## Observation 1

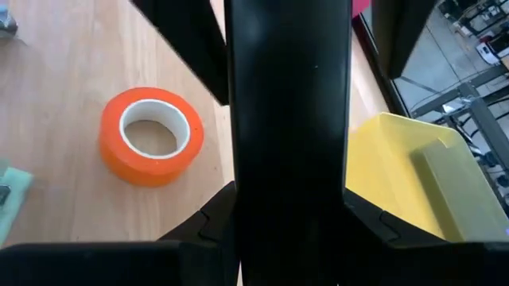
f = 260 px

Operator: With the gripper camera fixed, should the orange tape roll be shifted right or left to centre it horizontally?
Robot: Right.
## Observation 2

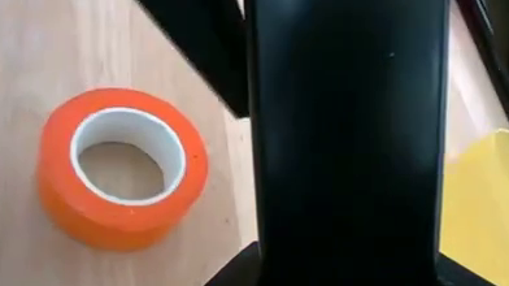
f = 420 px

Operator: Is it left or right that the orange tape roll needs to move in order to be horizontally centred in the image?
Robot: Right.
